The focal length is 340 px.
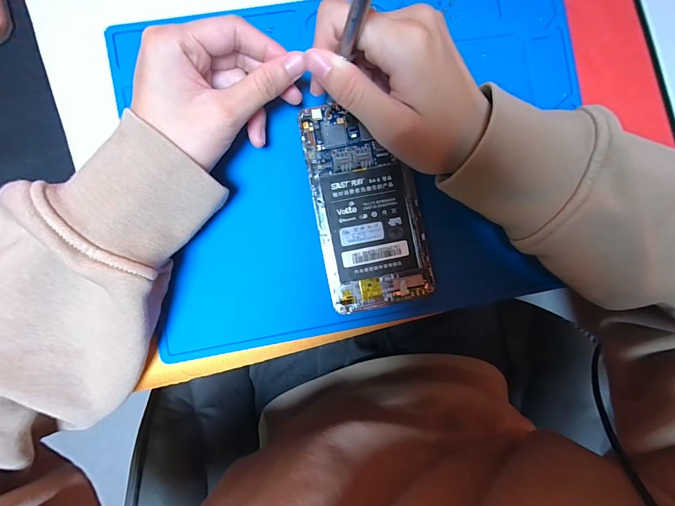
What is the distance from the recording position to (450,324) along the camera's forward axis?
0.531 meters

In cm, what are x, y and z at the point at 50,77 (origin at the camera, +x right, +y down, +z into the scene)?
(-19.2, -11.8, 22.0)

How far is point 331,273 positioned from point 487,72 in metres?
0.185

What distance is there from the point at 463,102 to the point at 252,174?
137 millimetres

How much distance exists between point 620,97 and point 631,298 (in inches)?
5.90

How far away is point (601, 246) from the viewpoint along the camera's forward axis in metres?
0.195

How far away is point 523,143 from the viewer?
0.595 ft

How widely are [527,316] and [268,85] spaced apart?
0.553m

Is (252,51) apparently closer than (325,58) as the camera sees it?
No

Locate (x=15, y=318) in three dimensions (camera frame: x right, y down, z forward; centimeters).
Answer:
(-16.4, 3.3, 17.1)

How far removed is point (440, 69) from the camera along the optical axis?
0.527 feet

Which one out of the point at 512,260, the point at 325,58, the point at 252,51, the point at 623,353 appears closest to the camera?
the point at 325,58

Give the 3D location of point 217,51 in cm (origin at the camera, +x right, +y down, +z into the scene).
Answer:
(-6.5, -10.9, 17.8)

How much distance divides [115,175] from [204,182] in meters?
0.042

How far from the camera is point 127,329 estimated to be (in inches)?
7.03

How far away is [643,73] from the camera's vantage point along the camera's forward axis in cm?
25.1

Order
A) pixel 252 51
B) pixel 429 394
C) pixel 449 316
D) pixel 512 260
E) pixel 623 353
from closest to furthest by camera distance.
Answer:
1. pixel 252 51
2. pixel 512 260
3. pixel 623 353
4. pixel 429 394
5. pixel 449 316

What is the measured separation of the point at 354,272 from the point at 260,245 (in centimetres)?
6.7

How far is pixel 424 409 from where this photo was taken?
400 mm

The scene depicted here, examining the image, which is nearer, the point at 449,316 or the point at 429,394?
the point at 429,394

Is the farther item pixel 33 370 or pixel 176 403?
pixel 176 403

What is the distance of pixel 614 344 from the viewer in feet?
0.957

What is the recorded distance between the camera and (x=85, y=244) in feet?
0.533
